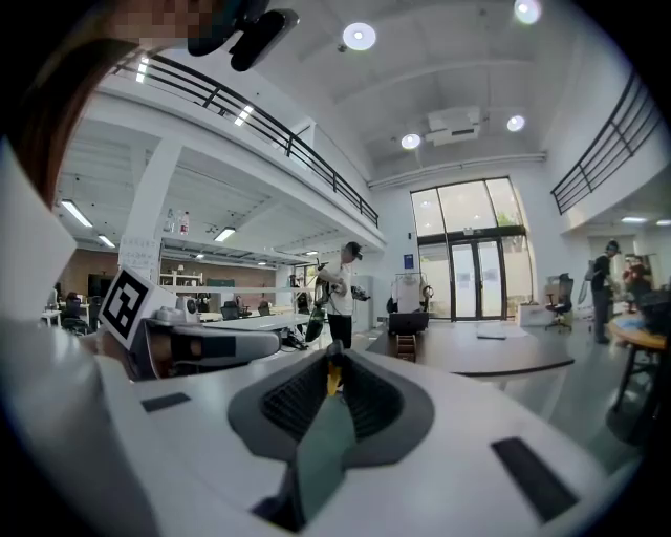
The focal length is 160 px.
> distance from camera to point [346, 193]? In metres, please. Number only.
3.51
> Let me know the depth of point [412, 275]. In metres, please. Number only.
4.32
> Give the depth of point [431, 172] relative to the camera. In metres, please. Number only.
4.03
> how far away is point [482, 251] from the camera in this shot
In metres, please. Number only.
3.59
